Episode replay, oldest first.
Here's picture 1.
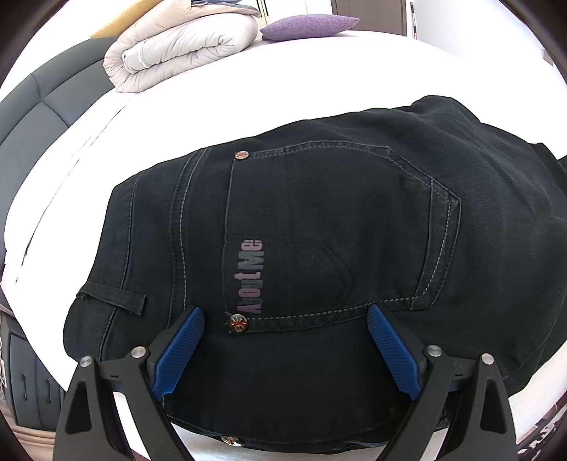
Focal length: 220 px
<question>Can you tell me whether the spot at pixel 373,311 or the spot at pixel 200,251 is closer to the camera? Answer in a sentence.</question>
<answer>Between the spot at pixel 373,311 and the spot at pixel 200,251, the one more in the foreground is the spot at pixel 373,311.</answer>
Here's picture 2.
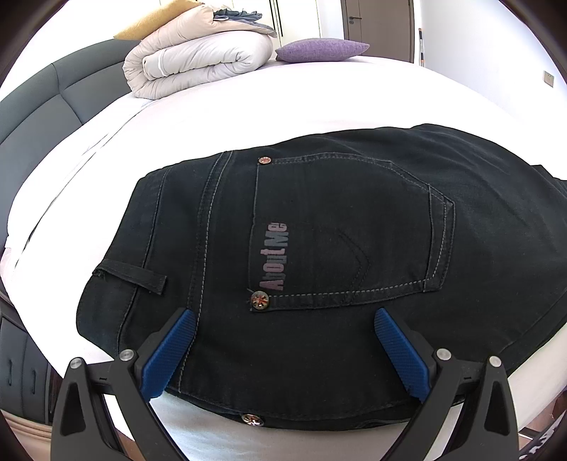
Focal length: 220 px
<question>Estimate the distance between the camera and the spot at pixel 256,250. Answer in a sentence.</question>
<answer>In this image, the depth of the spot at pixel 256,250 is roughly 0.129 m.</answer>
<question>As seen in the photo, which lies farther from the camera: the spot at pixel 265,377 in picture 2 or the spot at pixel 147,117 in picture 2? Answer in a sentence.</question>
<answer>Of the spot at pixel 265,377 in picture 2 and the spot at pixel 147,117 in picture 2, the one with the larger depth is the spot at pixel 147,117 in picture 2.</answer>
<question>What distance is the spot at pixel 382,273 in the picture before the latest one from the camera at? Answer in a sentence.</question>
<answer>The spot at pixel 382,273 in the picture before the latest one lies at roughly 0.112 m from the camera.</answer>
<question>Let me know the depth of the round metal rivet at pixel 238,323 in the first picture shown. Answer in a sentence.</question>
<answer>The camera sees the round metal rivet at pixel 238,323 in the first picture shown at a depth of 0.116 m.</answer>
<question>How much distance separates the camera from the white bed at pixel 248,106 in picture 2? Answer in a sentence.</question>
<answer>The white bed at pixel 248,106 in picture 2 has a depth from the camera of 0.363 m.</answer>
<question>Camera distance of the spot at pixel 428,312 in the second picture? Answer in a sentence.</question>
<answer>The spot at pixel 428,312 in the second picture sits 0.099 m from the camera.</answer>
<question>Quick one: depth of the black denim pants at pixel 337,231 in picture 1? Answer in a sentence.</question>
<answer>The camera sees the black denim pants at pixel 337,231 in picture 1 at a depth of 0.122 m.</answer>
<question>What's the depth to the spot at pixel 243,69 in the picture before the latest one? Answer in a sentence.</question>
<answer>Measured from the camera, the spot at pixel 243,69 in the picture before the latest one is 0.398 m away.</answer>
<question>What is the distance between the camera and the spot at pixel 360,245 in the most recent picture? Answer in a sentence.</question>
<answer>The distance from the camera to the spot at pixel 360,245 in the most recent picture is 0.123 m.</answer>
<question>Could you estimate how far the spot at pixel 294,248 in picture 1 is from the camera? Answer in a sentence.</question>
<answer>In camera coordinates, the spot at pixel 294,248 in picture 1 has a depth of 0.118 m.</answer>
